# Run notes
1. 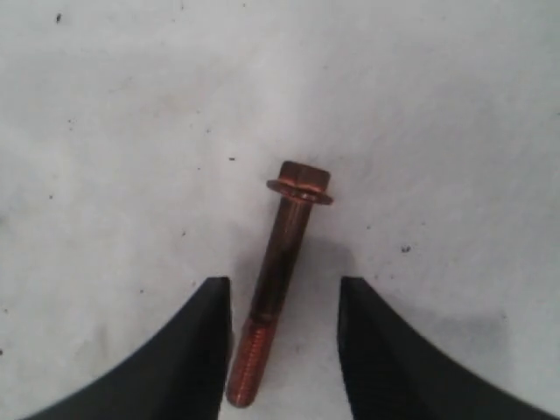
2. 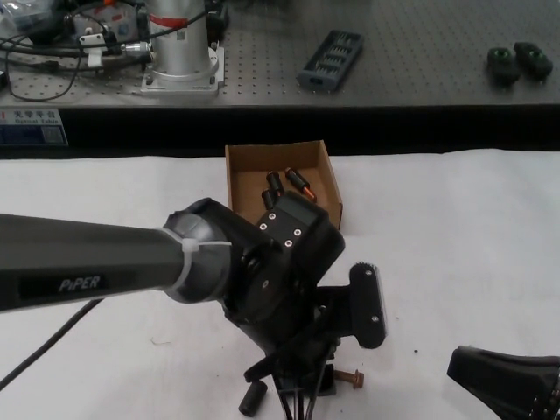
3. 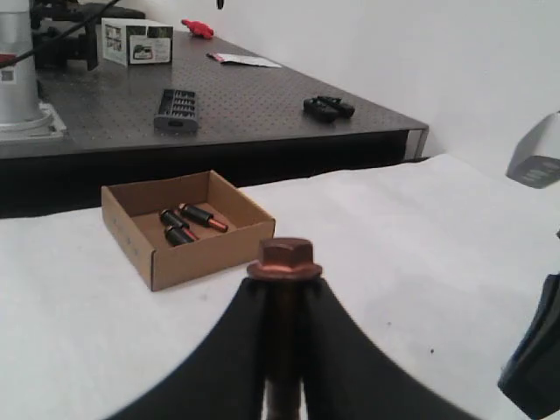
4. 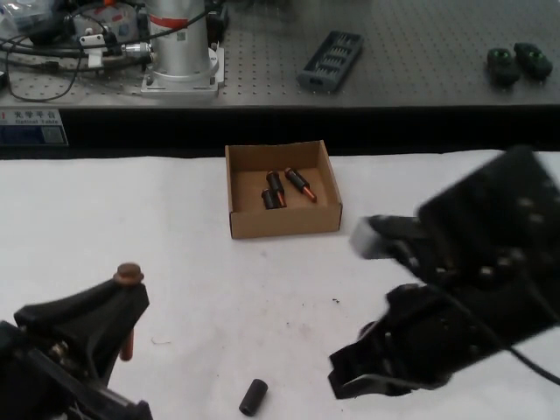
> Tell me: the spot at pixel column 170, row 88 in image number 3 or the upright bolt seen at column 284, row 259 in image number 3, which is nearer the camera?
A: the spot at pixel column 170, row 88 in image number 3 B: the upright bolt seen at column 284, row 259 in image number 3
B
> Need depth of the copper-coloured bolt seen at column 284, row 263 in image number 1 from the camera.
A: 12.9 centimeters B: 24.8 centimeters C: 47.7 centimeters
A
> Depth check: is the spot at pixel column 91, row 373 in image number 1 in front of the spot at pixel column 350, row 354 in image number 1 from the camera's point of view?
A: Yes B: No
B
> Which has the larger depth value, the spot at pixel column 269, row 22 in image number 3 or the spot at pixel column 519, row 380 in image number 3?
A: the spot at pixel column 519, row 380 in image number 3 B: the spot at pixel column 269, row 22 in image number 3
B
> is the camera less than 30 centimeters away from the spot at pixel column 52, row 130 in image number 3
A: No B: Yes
A
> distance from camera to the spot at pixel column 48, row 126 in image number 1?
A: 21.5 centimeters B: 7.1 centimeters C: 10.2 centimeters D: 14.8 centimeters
D
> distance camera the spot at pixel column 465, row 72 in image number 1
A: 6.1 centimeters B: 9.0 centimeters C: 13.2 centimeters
C
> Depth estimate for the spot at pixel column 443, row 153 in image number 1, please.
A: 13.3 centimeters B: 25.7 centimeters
A
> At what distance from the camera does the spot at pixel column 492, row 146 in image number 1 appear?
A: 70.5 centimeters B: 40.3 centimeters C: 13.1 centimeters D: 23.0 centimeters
C
